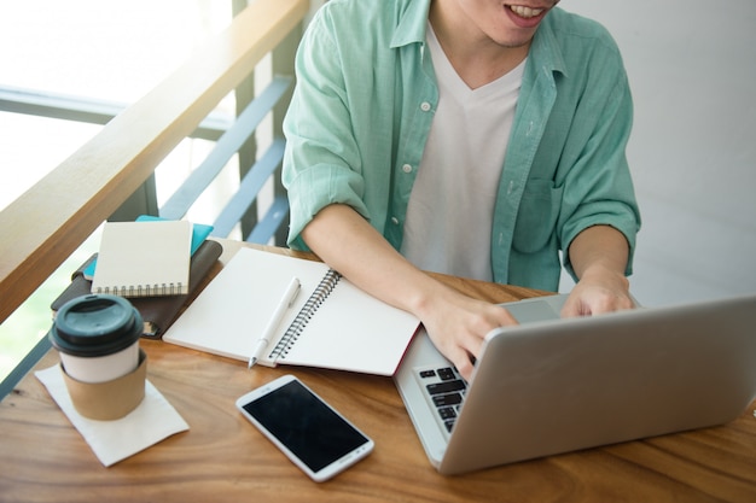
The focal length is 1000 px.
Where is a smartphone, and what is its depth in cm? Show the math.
Location: (304, 427)
Opposite edges: (250, 391), (356, 461)
Span in pixels = sqrt((356 - 250)^2 + (461 - 391)^2) = 127 px
Actual span: about 13.3 cm
Depth = focal length * actual span / span in pixels = 1000 * 13.3 / 127 = 104.7 cm
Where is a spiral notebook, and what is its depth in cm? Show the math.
Location: (303, 326)
Opposite edges: (192, 304), (412, 335)
Span in pixels = sqrt((412 - 192)^2 + (335 - 304)^2) = 222 px
Actual span: about 26.2 cm
Depth = focal length * actual span / span in pixels = 1000 * 26.2 / 222 = 118.0 cm
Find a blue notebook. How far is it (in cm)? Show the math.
Location: (196, 240)
Opposite edges: (85, 269), (211, 226)
Span in pixels = sqrt((211 - 85)^2 + (269 - 226)^2) = 133 px
Actual span: about 17.2 cm
Depth = focal length * actual span / span in pixels = 1000 * 17.2 / 133 = 129.3 cm
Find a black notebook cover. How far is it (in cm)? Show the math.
Location: (151, 304)
Opposite edges: (52, 309), (220, 255)
Span in pixels = sqrt((220 - 52)^2 + (309 - 255)^2) = 176 px
Actual span: about 20.5 cm
Depth = focal length * actual span / span in pixels = 1000 * 20.5 / 176 = 116.5 cm
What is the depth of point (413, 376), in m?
1.119
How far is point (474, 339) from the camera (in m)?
1.113
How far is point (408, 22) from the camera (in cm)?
142.1
